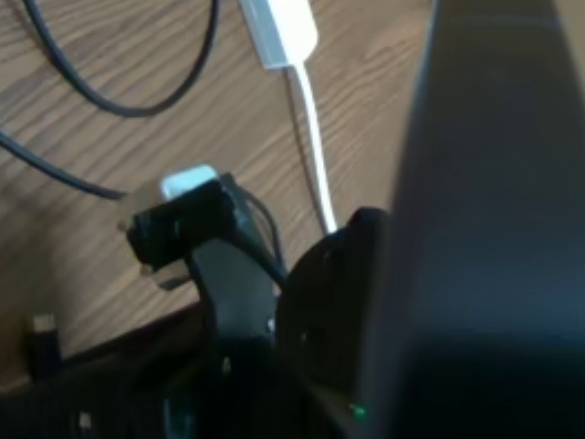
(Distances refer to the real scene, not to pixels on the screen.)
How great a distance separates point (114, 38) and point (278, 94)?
0.557 ft

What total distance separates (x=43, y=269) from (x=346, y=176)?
13.31 inches

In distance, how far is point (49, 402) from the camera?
0.30 metres

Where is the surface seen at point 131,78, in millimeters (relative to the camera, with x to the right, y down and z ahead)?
(-88, -80, 426)

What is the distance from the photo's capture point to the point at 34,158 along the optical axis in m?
0.36

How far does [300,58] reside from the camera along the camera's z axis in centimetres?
55.0

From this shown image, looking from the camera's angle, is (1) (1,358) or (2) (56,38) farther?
(2) (56,38)

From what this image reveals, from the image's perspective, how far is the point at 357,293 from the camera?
0.690 feet

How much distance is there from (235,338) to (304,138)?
32.0 centimetres

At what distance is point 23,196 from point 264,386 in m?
0.15

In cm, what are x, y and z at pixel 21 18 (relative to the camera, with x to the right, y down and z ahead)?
(-12.6, -9.6, 36.3)

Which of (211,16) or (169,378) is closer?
(169,378)

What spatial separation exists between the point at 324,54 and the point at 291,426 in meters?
0.42

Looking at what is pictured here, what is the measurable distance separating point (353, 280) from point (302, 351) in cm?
2.4

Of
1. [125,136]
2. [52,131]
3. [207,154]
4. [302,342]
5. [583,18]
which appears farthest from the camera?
[583,18]

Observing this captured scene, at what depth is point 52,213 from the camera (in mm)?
372

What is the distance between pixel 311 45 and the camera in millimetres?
562

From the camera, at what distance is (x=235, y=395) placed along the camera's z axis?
0.29 m

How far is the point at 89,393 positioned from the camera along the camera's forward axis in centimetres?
28.6

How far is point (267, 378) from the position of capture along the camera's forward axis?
0.924 feet

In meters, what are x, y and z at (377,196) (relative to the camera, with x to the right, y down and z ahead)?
(0.085, -0.023, 0.712)

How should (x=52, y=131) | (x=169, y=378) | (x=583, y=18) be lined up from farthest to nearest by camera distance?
(x=583, y=18) → (x=52, y=131) → (x=169, y=378)

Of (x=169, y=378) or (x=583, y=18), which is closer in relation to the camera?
(x=169, y=378)
